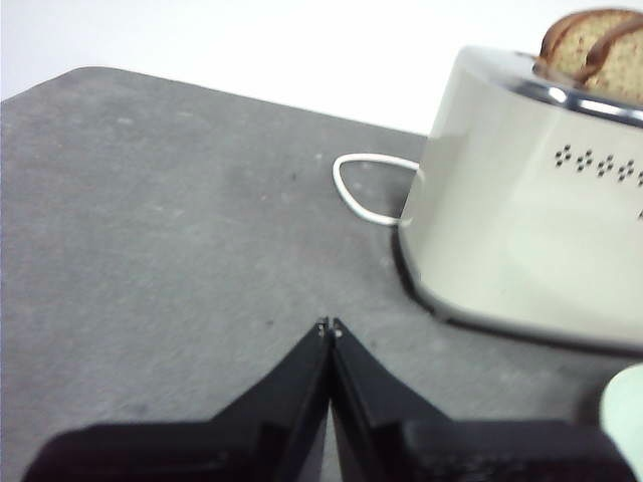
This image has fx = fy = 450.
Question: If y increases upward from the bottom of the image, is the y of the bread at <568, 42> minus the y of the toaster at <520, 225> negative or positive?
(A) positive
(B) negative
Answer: (A) positive

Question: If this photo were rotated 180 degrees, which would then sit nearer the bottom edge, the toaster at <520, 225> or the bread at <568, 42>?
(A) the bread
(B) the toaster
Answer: (A) the bread

